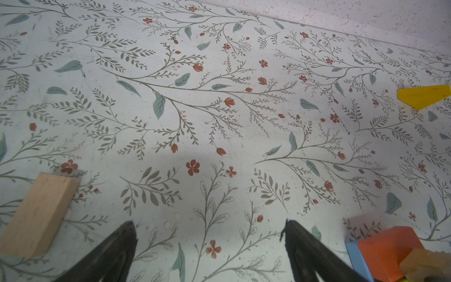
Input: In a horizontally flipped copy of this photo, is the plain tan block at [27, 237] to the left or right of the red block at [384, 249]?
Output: right
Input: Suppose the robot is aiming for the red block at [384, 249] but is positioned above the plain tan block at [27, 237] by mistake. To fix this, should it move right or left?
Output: right
